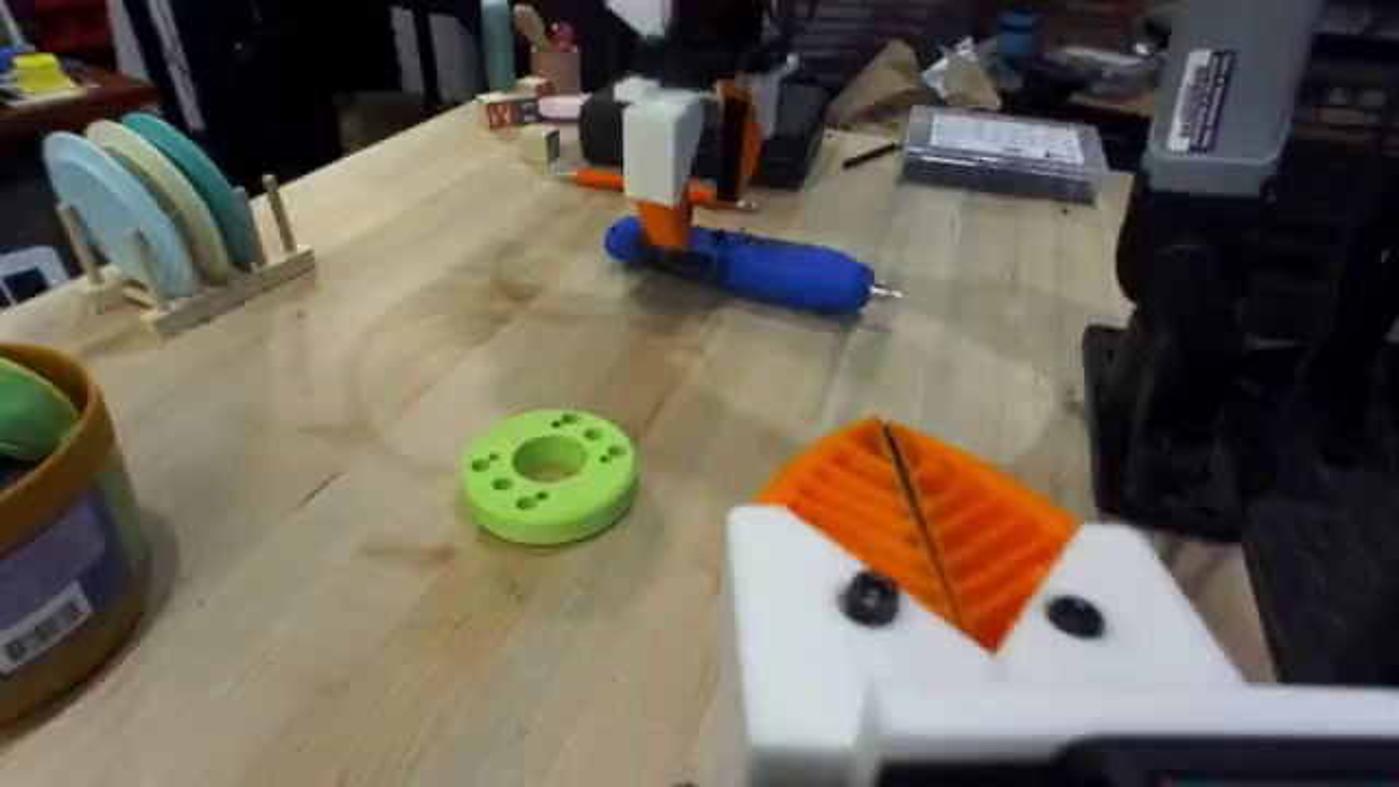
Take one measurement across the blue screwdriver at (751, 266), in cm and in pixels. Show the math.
Actual size ≈ 22.8 cm
Edges: (605, 237), (901, 296)
Size in the image = √((901 - 605)² + (296 - 237)²) = 302 px
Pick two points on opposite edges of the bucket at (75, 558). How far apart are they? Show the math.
Actual size ≈ 12.7 cm
Edges: (74, 361), (74, 685)
Size in the image = 685 - 361 = 324 px
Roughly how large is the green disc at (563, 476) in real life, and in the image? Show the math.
Actual size ≈ 8.7 cm
Edges: (460, 476), (637, 476)
Size in the image = 637 - 460 = 177 px
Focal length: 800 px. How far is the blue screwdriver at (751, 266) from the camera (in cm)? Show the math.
Distance = focal length × actual size / size in the image = 800 × 22.8 / 302 = 60.4 cm
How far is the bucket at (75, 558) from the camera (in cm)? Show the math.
Distance = focal length × actual size / size in the image = 800 × 12.7 / 324 = 31.4 cm
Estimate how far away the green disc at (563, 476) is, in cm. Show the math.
Distance = focal length × actual size / size in the image = 800 × 8.7 / 177 = 39.3 cm
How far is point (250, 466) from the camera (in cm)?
42.0
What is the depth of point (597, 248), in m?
0.654
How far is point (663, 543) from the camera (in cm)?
38.6
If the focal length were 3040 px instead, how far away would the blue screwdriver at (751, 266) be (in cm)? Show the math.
Distance = focal length × actual size / size in the image = 3040 × 22.8 / 302 = 229.5 cm
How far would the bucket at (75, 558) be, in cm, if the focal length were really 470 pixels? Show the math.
Distance = focal length × actual size / size in the image = 470 × 12.7 / 324 = 18.4 cm
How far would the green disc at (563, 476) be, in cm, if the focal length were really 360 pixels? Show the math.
Distance = focal length × actual size / size in the image = 360 × 8.7 / 177 = 17.7 cm
